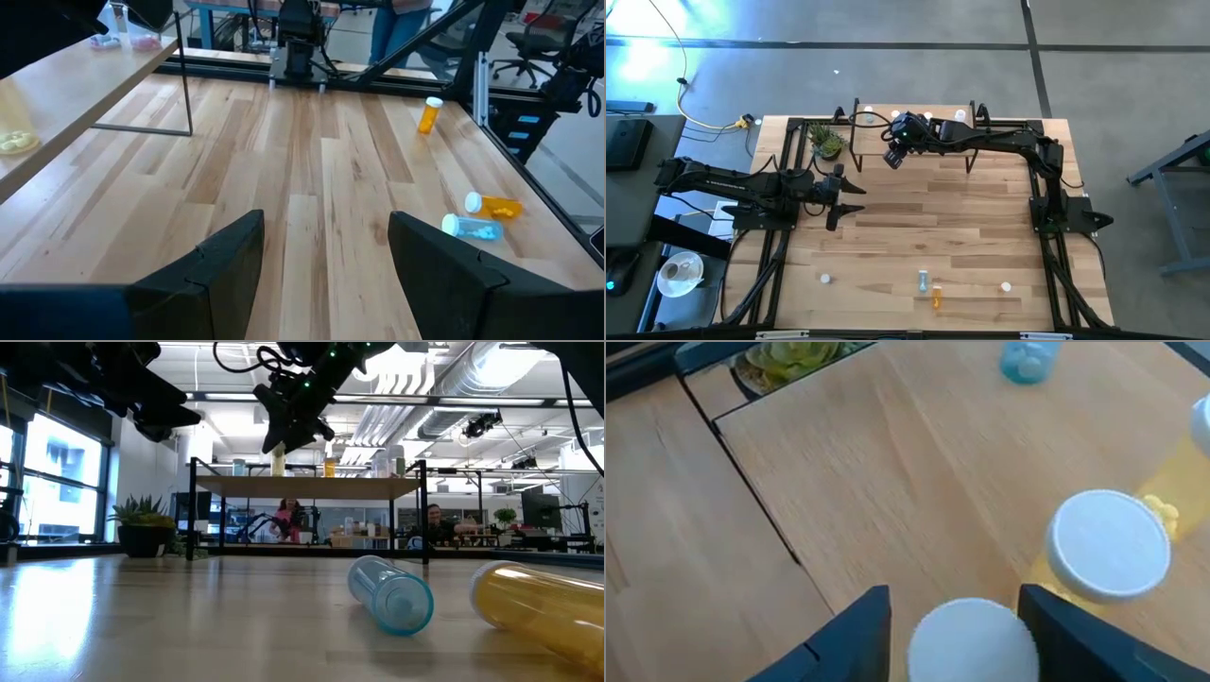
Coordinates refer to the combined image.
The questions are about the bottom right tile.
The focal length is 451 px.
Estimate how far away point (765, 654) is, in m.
0.290
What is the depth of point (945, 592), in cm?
15.9
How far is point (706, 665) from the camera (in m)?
0.287
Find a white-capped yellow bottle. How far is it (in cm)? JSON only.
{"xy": [971, 667], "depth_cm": 8.7}
